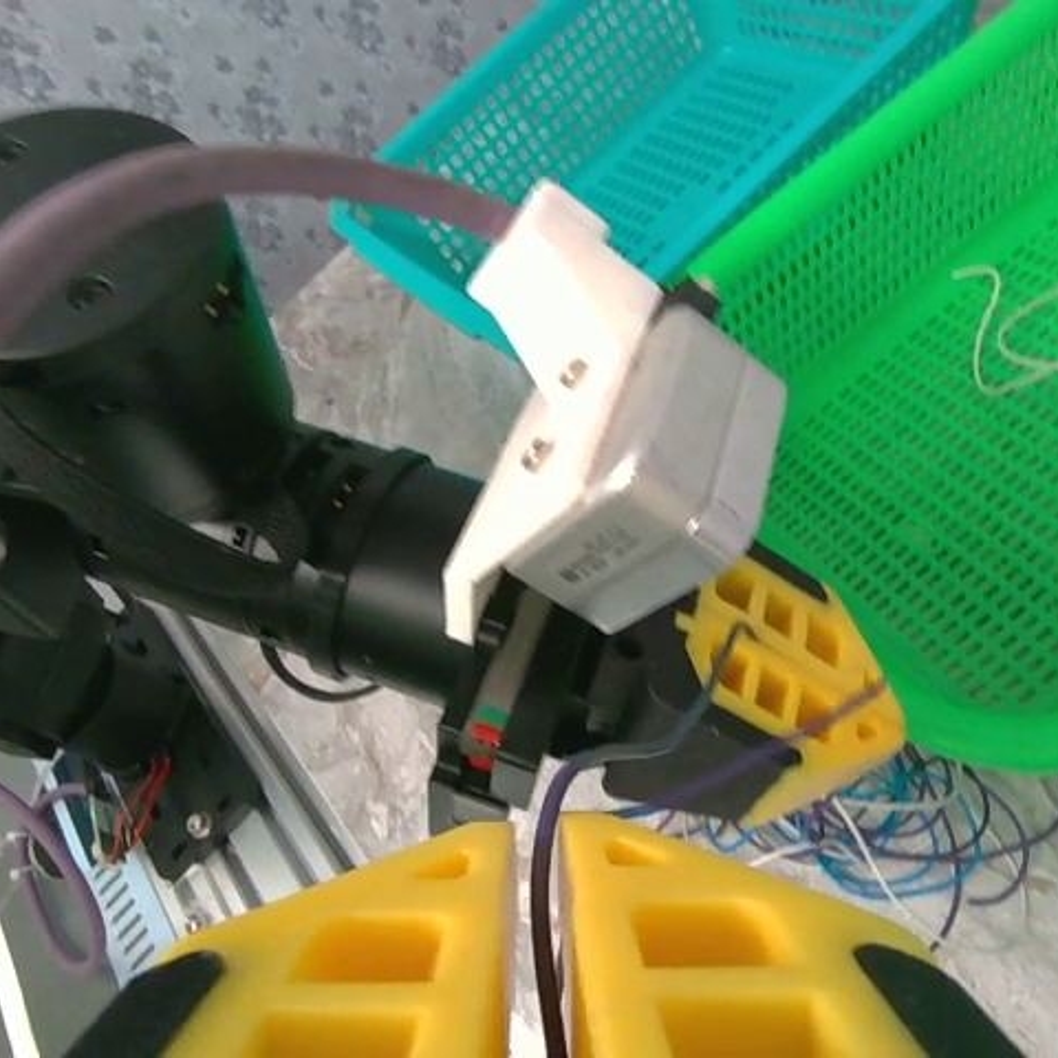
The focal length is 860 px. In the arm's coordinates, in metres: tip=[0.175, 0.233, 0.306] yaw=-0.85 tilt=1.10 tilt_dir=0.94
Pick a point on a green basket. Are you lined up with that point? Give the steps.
Green basket: at (1021, 545)
Going straight down, the gripper lands at: (850, 1046)
Gap right in the image ≈ 0.113 m
Gap up in the image ≈ 0.182 m
Image right, in the arm's axes = (cos(yaw), sin(yaw)) = (cos(-0.85), sin(-0.85)) = (0.660, -0.751)
Image up, in the arm's axes = (-sin(yaw), cos(yaw)) = (0.751, 0.660)
Move = gap right × image right + gap up × image up = 0.113 × (0.660, -0.751) + 0.182 × (0.751, 0.660) = (0.211, 0.035) m
Target = tip + move = (0.175, 0.233) + (0.211, 0.035) = (0.386, 0.268) m
Length of the move = √(0.211² + 0.035²) = 0.214 m
Lined up (within 0.02 m)? 0.214 ≥ 0.02, so no
